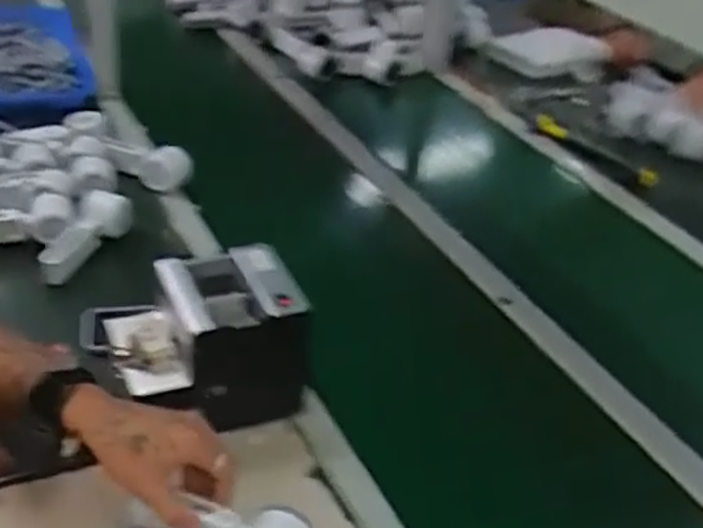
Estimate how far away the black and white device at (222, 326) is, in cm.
87.0
